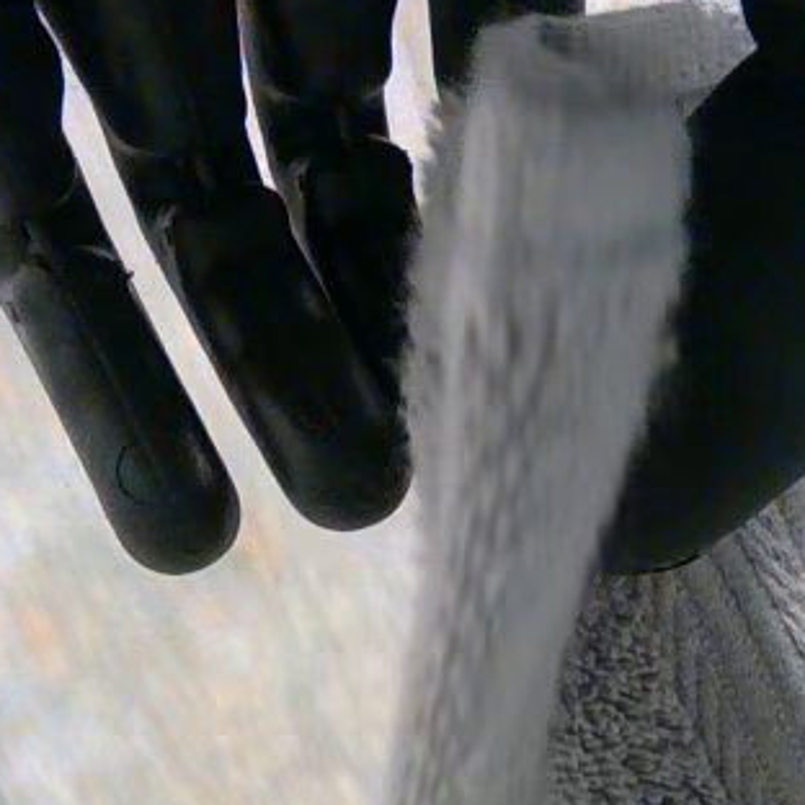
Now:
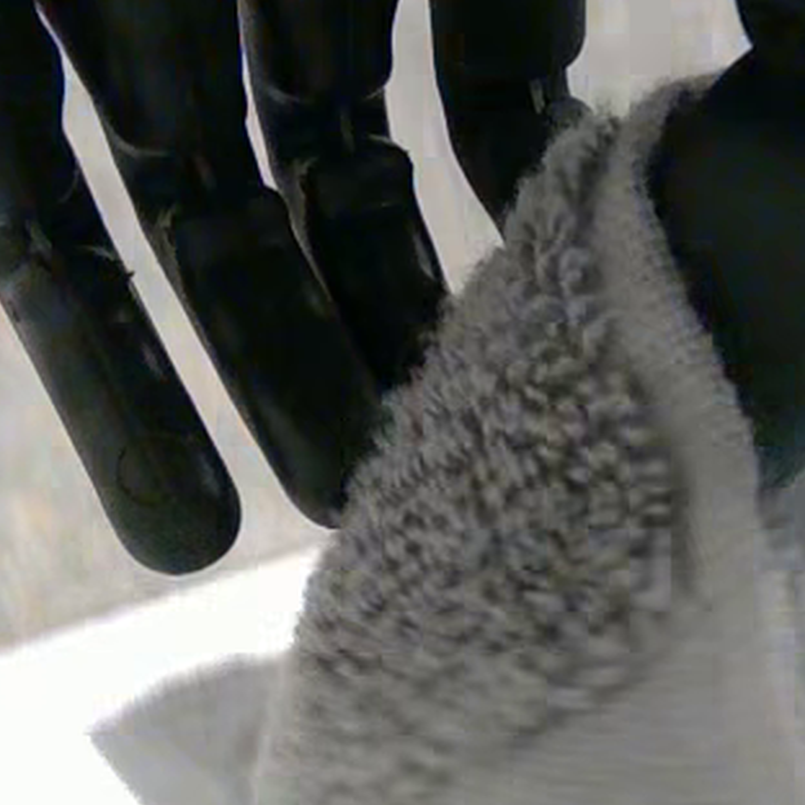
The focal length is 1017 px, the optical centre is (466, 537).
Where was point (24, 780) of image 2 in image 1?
out of view
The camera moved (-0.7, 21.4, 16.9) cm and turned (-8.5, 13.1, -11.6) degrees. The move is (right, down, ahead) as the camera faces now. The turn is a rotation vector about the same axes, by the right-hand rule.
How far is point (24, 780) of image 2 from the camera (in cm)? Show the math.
Match in image 1: out of view, so can't triangulate
Depth ≈ 38.0 cm
